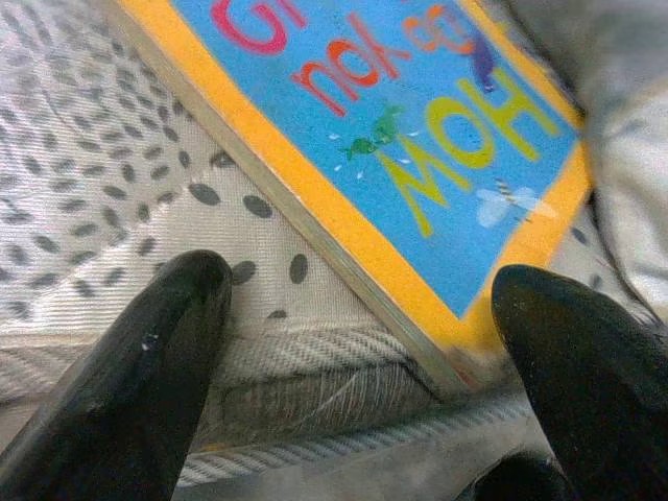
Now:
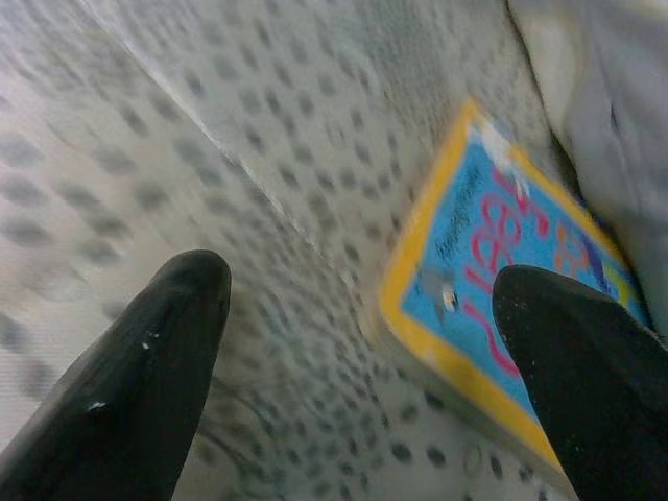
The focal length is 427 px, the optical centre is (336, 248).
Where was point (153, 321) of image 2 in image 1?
on the gripper
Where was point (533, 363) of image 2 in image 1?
on the gripper
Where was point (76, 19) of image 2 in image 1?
out of view
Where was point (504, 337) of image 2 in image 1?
on the gripper
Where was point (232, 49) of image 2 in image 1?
out of view
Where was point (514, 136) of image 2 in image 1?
out of view
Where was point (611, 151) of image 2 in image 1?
out of view
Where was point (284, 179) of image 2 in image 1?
out of view
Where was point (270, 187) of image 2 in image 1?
out of view
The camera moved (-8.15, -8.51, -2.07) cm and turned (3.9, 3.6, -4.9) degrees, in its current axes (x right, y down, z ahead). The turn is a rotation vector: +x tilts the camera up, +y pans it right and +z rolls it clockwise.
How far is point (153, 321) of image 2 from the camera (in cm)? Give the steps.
Same point in image 1: it moves with the camera, so can't triangulate
Depth by eye ≈ 6.9 cm
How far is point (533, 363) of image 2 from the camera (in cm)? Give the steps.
Same point in image 1: it moves with the camera, so can't triangulate
Depth by eye ≈ 8.6 cm
